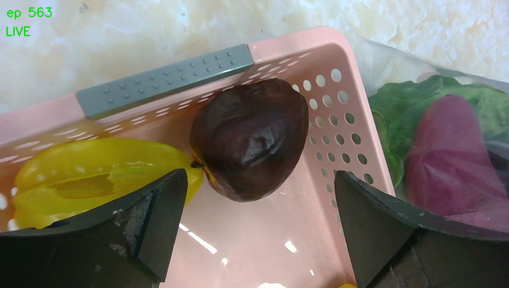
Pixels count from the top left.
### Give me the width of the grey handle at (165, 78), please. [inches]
0.5 inches

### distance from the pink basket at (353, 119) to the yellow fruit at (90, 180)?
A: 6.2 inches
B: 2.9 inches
A

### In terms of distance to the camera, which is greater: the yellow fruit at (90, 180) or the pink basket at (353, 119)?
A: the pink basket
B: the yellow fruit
A

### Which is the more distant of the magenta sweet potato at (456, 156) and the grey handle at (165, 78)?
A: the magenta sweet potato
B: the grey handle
A

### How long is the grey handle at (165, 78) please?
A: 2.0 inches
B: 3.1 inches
B

